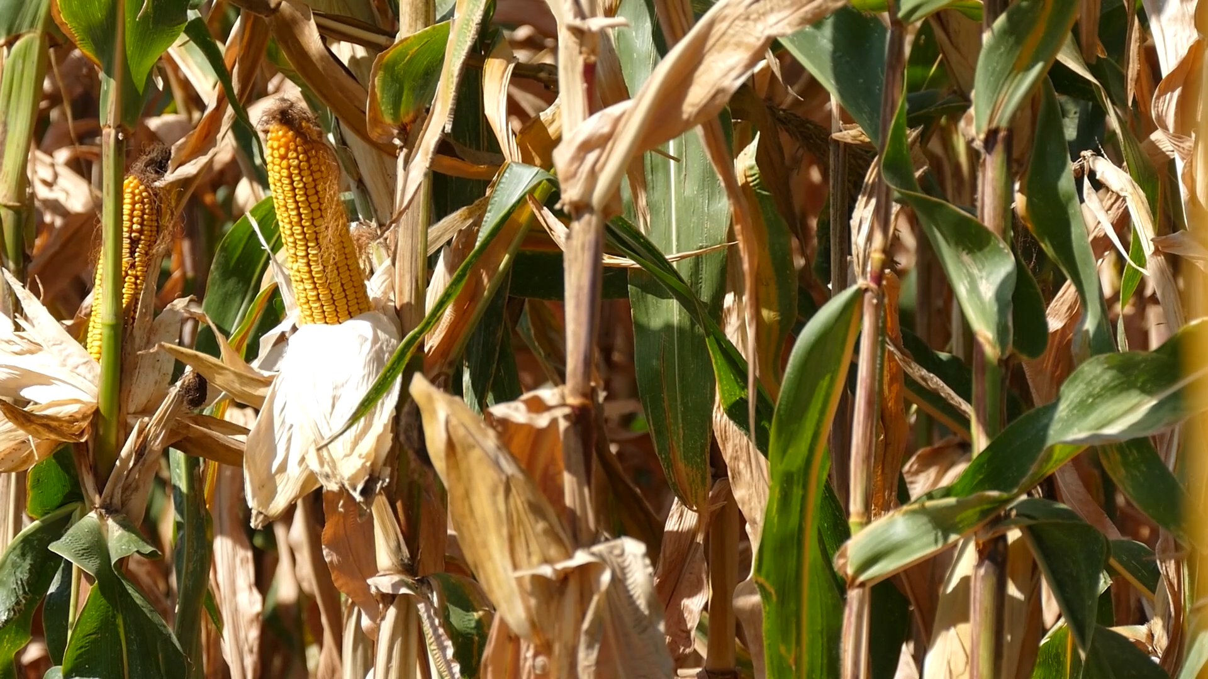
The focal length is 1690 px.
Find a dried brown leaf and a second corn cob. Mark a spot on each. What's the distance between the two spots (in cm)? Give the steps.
Dried brown leaf: at (491, 507), depth ≈ 94.1 cm
Second corn cob: at (313, 220), depth ≈ 112.8 cm
Gap in the image plane ≈ 21.7 cm
Depth gap = 112.8 − 94.1 = 18.7 cm
Distance = √(gap in the image plane² + depth gap²) = √(21.7² + 18.7²) = 28.6 cm
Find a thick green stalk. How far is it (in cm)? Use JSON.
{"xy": [111, 288], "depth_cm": 122.9}
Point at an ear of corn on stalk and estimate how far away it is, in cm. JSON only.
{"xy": [319, 339], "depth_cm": 112.1}
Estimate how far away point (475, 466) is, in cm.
93.7
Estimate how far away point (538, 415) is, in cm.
94.4
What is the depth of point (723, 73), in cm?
93.4
